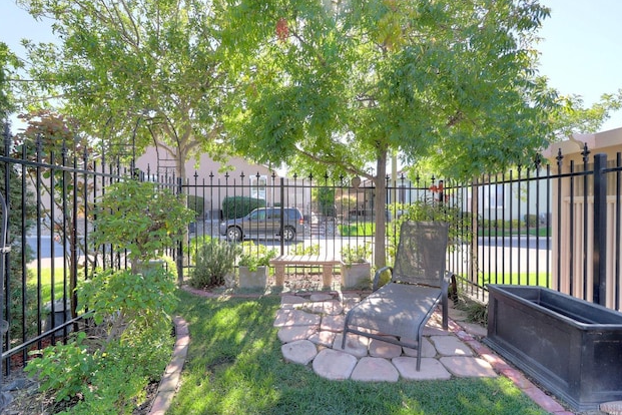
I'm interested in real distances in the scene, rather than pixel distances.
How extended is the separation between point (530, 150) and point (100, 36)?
25.6 ft

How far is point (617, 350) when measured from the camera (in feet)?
7.54

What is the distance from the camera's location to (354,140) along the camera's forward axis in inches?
221

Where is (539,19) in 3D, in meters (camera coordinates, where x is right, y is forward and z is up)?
(3.08, 4.29, 2.53)

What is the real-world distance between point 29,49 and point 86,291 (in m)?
7.51

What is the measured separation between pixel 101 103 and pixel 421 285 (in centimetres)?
722

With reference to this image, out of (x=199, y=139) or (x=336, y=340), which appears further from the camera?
(x=199, y=139)

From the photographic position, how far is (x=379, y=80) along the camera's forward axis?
14.6 feet

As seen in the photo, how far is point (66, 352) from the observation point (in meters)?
2.16

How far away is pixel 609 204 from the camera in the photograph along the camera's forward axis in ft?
13.0

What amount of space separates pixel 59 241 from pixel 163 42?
4.48 metres

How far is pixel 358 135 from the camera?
4.95m

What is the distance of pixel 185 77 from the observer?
6.73 meters

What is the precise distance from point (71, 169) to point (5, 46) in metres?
6.52

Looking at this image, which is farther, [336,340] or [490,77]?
[490,77]

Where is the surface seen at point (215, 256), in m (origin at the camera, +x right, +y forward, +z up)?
(-1.76, 5.88, -0.90)

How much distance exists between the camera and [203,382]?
8.81ft

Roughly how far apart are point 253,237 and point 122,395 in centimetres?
1136

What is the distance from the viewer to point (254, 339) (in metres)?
3.55

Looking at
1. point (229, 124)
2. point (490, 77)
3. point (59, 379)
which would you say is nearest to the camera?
point (59, 379)

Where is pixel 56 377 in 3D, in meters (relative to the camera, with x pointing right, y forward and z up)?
(-1.61, 2.01, -1.08)

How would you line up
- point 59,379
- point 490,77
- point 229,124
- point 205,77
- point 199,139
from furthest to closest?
1. point 199,139
2. point 205,77
3. point 229,124
4. point 490,77
5. point 59,379

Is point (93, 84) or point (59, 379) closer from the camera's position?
point (59, 379)
